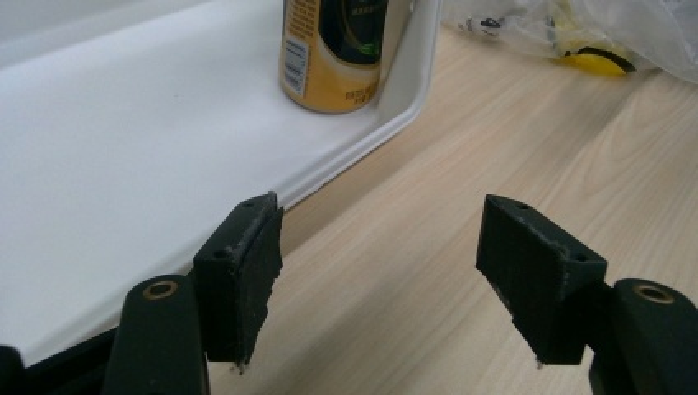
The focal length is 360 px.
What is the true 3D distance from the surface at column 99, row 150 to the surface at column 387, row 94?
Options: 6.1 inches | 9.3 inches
6.1 inches
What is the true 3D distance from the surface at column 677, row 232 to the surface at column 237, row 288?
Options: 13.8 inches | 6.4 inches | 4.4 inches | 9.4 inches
9.4 inches
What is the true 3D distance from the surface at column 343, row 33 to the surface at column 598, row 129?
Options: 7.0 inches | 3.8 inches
7.0 inches
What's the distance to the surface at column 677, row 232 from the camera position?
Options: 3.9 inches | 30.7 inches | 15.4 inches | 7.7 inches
7.7 inches
